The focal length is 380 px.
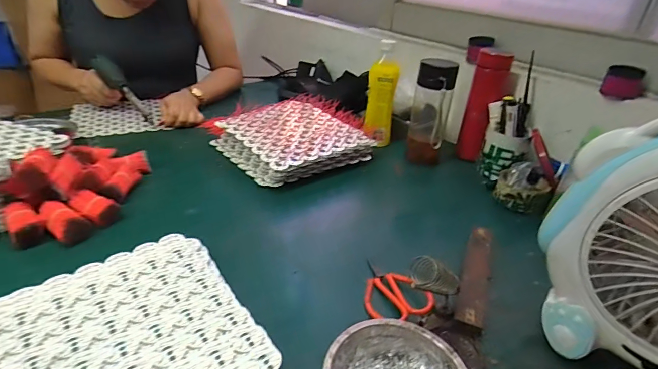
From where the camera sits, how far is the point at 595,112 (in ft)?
1.993

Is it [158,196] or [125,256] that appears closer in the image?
[125,256]

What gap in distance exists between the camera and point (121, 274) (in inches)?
16.44

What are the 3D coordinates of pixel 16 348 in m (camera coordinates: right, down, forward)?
(-0.274, 0.144, 0.336)

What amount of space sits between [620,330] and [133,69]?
1023 millimetres

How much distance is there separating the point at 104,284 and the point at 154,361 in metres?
0.120

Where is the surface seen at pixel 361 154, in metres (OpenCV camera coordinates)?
(0.062, -0.058, 0.737)

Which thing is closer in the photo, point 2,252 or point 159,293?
point 159,293

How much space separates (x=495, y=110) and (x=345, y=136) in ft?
0.893

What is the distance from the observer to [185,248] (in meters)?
0.460

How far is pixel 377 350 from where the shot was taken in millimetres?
385

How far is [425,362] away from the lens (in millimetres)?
374

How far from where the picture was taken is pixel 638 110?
587 mm

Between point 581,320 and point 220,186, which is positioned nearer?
point 581,320

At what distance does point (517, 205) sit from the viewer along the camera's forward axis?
0.622 meters

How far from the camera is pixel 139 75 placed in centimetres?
93.8

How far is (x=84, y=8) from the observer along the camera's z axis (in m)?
0.797

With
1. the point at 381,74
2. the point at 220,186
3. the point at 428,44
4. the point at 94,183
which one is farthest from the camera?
the point at 428,44

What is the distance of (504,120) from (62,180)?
701 millimetres

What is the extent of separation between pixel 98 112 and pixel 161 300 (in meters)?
0.654

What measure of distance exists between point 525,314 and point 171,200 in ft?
1.723

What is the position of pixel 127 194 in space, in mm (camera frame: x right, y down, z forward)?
(-313, 16, 596)

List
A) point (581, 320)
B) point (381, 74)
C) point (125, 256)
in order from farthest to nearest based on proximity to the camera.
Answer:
point (381, 74) → point (125, 256) → point (581, 320)
